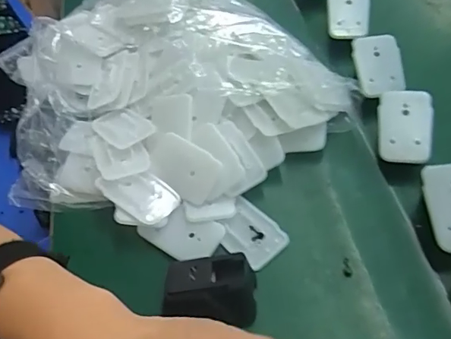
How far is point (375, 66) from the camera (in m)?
0.453
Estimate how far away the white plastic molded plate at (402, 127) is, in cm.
40.7
